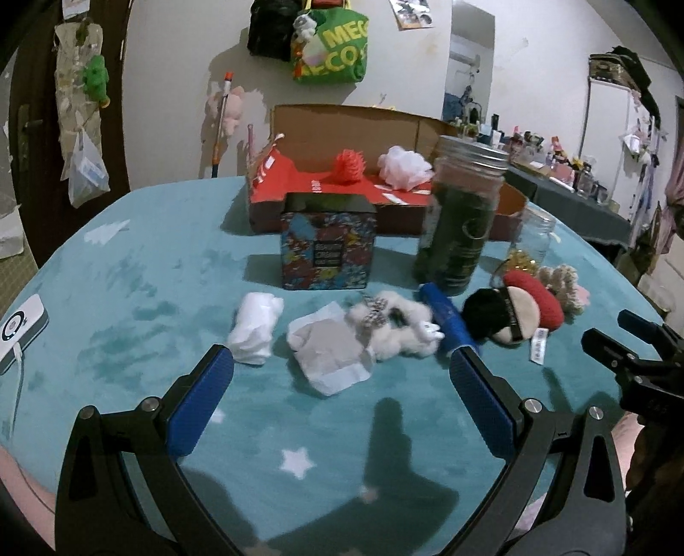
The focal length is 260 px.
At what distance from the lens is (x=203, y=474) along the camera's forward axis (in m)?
0.085

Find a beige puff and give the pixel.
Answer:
[520,310]

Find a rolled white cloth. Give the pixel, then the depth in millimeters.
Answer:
(255,327), 145 millimeters

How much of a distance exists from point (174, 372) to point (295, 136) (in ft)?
1.453

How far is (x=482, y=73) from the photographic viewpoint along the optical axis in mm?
982

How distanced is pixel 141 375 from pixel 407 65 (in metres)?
1.452

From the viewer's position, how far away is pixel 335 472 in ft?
0.319

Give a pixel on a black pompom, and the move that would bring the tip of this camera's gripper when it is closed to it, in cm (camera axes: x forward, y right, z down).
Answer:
(485, 310), offset (2.3, 9.7, -1.0)

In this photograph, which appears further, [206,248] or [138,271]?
[206,248]

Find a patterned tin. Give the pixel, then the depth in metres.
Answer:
(327, 246), 0.188 metres

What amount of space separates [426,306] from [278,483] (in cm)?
15.1

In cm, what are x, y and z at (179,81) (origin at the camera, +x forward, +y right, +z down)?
(86.4, -79.2, -95.1)

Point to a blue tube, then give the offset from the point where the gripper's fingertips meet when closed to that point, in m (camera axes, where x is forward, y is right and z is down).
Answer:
(447, 319), offset (0.037, 0.073, -0.003)

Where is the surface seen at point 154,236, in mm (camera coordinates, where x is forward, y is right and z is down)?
(259, -223, -44)

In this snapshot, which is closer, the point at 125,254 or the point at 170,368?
the point at 170,368

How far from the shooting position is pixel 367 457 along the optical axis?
105 millimetres

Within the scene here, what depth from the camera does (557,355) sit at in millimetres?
156

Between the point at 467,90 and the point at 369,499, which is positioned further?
the point at 467,90

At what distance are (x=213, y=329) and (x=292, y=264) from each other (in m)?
0.075

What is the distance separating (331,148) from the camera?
1.519ft

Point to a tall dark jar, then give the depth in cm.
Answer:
(460, 223), 17.9 cm

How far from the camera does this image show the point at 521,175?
80.7cm

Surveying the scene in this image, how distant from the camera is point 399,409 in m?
0.128
